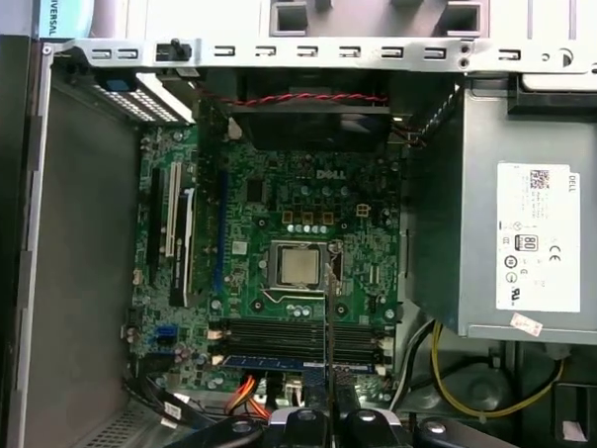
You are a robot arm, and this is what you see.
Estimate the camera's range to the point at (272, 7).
34.8 cm

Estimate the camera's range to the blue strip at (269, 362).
33.5 cm

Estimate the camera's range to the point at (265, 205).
36.0 cm

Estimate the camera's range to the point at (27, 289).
21.6 cm

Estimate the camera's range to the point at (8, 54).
21.7 cm

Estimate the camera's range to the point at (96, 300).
31.3 cm

